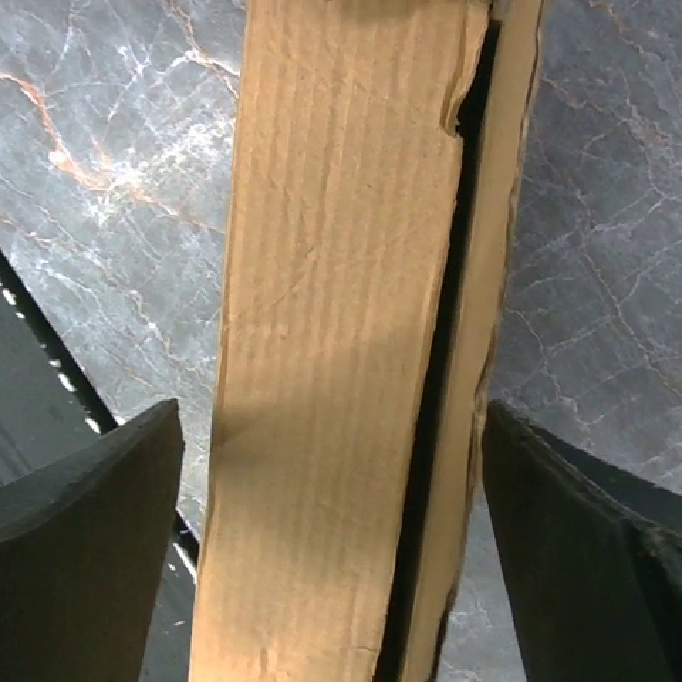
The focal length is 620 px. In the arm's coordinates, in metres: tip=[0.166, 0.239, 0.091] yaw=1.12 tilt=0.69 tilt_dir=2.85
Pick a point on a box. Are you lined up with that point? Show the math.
Box: pixel (387, 85)
Where the gripper would land if it went straight down: (329, 412)
Gap right in the picture ≈ 0.013 m
Gap up in the picture ≈ 0.072 m
Picture right, in the arm's axes = (cos(yaw), sin(yaw)) = (cos(1.12), sin(1.12)) = (0.436, 0.900)
Picture up, in the arm's axes = (-sin(yaw), cos(yaw)) = (-0.900, 0.436)
Move = gap right × picture right + gap up × picture up = 0.013 × (0.436, 0.900) + 0.072 × (-0.900, 0.436) = (-0.059, 0.043) m
Target = tip + move = (0.166, 0.239) + (-0.059, 0.043) = (0.107, 0.282) m
Distance to move = √((-0.059)² + 0.043²) = 0.073 m
Lined up (within 0.02 m)? 0.073 ≥ 0.02, so no
